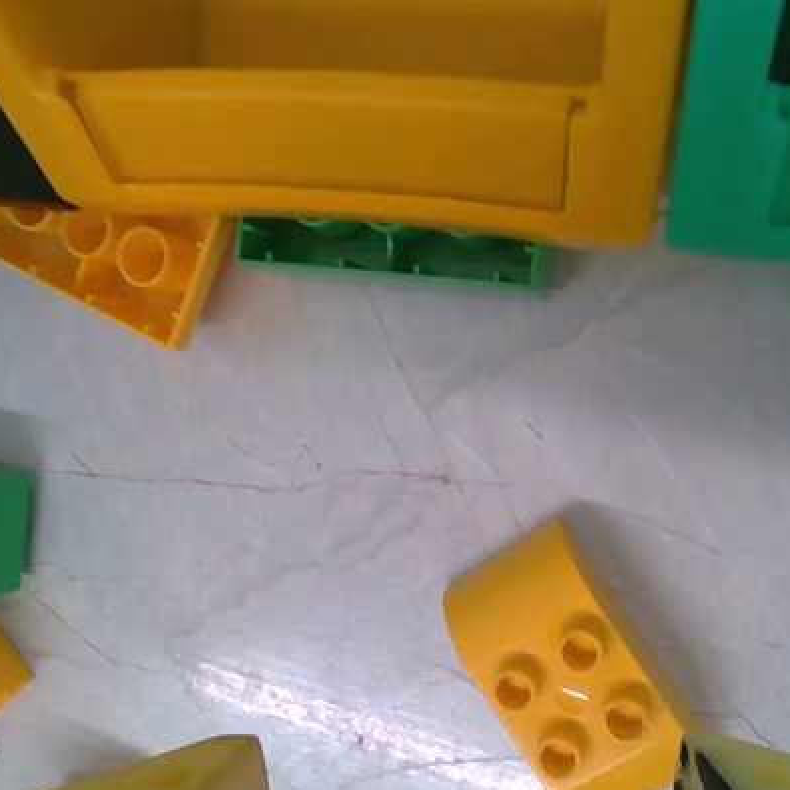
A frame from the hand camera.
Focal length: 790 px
<question>In the camera image, which way does the gripper travel when it goes straight from the yellow curved brick at (x=563, y=669) over to the flat green brick at (x=397, y=254): right or left?</question>
<answer>left</answer>
<question>Camera's view: is leftward or rightward the way to push the flat green brick at (x=397, y=254) so it ends up touching the yellow curved brick at (x=563, y=669)?</question>
<answer>rightward</answer>
<question>If a scanner read this picture from top to bottom, which of the flat green brick at (x=397, y=254) or the yellow curved brick at (x=563, y=669) would get scanned last?</question>
<answer>the yellow curved brick</answer>
